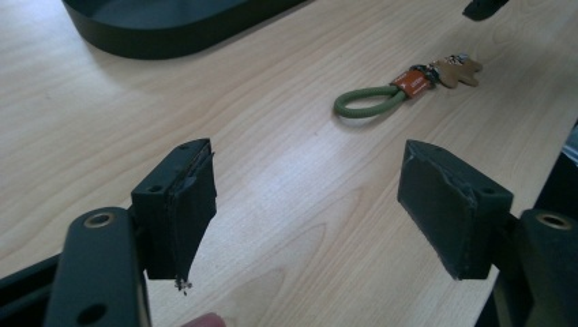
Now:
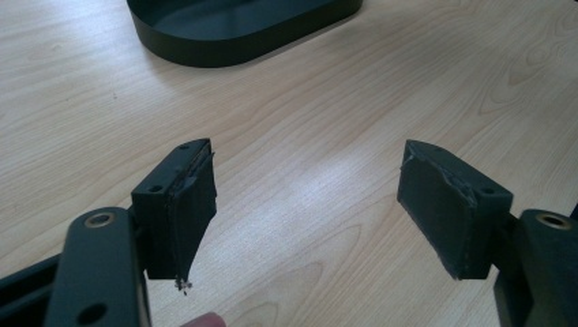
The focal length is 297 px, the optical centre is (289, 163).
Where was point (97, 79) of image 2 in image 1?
[26, 78]
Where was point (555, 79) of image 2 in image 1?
[521, 57]
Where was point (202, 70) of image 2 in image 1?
[149, 62]
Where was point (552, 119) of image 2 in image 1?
[519, 98]
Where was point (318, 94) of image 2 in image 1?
[278, 84]
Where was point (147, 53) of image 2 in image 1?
[85, 46]
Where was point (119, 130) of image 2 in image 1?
[53, 135]
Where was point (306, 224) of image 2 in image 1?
[266, 227]
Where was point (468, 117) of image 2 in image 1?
[436, 101]
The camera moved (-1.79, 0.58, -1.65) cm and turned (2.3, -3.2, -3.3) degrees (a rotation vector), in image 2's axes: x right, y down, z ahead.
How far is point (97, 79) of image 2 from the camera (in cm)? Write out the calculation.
In image 1: (26, 78)
Lens distortion: small
Corrected for the turn = (26, 78) rotated by (-2.3, 3.2, 3.3) degrees = (61, 81)
Disparity in x = 61 - 97 = -36 px
Pixels from centre = 61 - 289 = -228 px
Depth = (focal length * move right - pixels from centre * move ahead) / disparity = (297 * (-1.79) - (-228) * (-1.65)) / (-36) = (-531.63 - 376.2) / (-36) = -907.83 / (-36) = 25.2 cm
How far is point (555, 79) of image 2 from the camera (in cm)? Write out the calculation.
In image 1: (521, 57)
Lens distortion: small
Corrected for the turn = (521, 57) rotated by (-2.3, 3.2, 3.3) degrees = (551, 80)
Disparity in x = 551 - 555 = -4 px, too small to triangulate
Estimated depth ~ 33.0 cm
